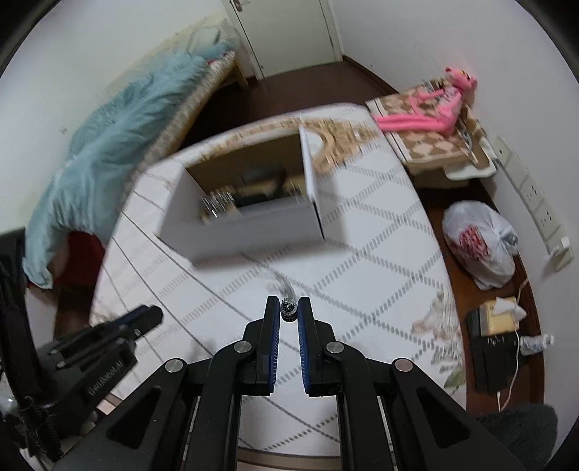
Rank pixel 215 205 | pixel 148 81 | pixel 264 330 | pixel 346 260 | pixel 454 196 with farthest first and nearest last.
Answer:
1. pixel 148 81
2. pixel 454 196
3. pixel 215 205
4. pixel 346 260
5. pixel 264 330

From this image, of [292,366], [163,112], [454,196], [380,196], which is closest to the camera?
[292,366]

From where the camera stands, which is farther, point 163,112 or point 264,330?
point 163,112

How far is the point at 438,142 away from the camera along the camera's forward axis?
54.1cm

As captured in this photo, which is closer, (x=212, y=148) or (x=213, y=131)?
(x=212, y=148)

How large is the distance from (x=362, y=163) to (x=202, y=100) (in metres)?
0.997

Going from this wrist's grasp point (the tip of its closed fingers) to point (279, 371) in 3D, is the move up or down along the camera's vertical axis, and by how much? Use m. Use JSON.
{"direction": "down", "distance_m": 0.079}

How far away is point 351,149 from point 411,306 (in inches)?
9.18

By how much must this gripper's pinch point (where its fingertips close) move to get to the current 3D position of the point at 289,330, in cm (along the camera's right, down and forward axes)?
(0.1, 4.3, 7.2)

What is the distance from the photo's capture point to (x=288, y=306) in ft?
0.422

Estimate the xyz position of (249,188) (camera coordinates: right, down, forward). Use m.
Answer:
(-0.055, -0.082, 0.310)

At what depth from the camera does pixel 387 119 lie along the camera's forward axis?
0.637 m

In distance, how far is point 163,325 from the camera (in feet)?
0.793

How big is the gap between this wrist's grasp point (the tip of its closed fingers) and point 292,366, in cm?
9.1

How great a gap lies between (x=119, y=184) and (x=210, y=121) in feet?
4.751

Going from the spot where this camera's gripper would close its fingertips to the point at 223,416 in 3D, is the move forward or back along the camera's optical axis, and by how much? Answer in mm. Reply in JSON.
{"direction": "back", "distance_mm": 86}

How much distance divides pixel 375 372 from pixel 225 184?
1.017 feet

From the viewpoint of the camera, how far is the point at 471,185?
647mm

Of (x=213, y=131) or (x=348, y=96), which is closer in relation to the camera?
(x=348, y=96)

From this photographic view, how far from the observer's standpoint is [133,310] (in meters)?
0.151

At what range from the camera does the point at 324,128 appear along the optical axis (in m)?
0.344

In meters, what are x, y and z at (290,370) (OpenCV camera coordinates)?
(0.002, 0.113, 0.183)

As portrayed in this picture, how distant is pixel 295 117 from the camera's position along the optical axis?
1.269ft

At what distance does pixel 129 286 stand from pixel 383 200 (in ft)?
1.292

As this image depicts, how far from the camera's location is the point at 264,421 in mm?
161

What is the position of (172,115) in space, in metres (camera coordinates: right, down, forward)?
(-0.442, -0.502, 0.660)

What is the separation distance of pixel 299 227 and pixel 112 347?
189 millimetres
